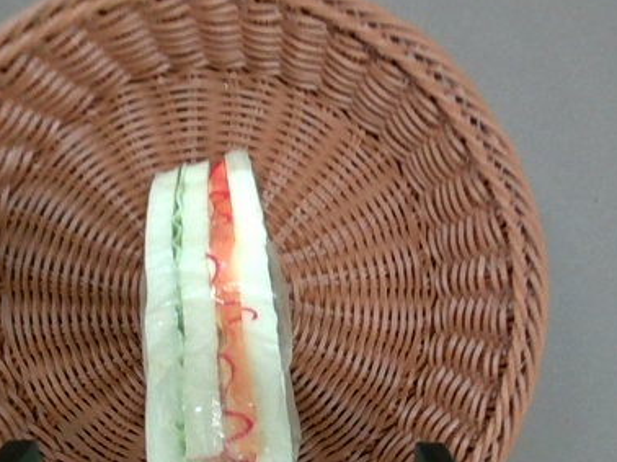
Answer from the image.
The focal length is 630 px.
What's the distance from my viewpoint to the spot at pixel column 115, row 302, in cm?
30.7 centimeters
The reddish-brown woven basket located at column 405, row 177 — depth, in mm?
317 millimeters
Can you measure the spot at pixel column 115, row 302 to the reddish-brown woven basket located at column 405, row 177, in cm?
15.6 centimeters
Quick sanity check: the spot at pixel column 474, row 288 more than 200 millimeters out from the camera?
yep
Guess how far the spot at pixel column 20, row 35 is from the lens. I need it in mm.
257 millimeters
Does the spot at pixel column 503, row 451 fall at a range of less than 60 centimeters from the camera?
yep
